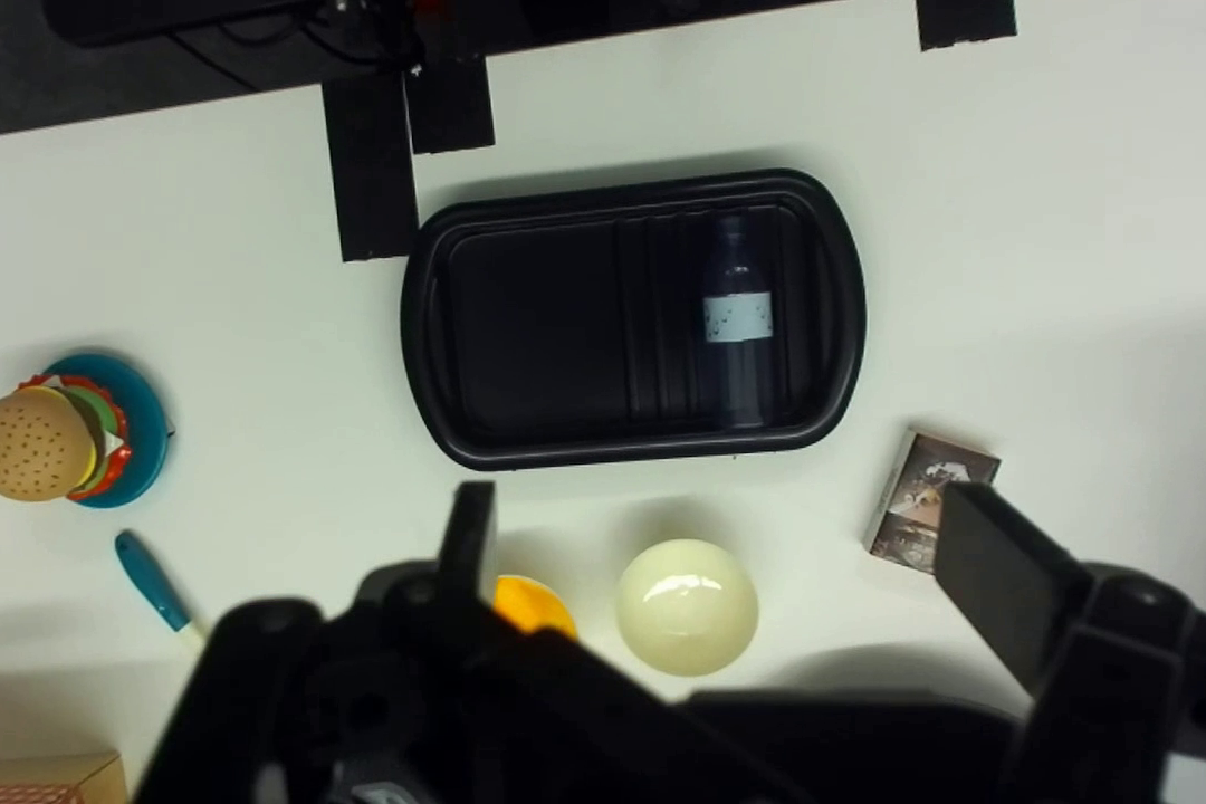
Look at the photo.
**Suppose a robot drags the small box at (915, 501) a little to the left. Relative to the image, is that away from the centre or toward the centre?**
toward the centre

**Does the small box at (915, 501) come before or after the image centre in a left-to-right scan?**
after

